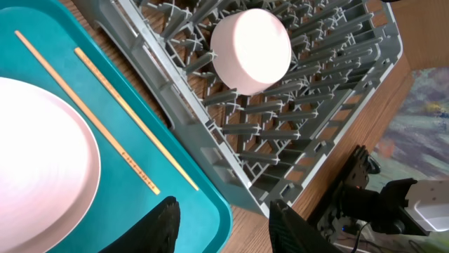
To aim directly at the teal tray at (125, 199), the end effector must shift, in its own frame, down.
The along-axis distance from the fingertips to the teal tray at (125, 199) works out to 5.8 in.
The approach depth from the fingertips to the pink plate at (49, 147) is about 5.5 in.
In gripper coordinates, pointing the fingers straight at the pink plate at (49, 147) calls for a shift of 7.6 in left and 2.2 in down.
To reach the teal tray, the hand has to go left.
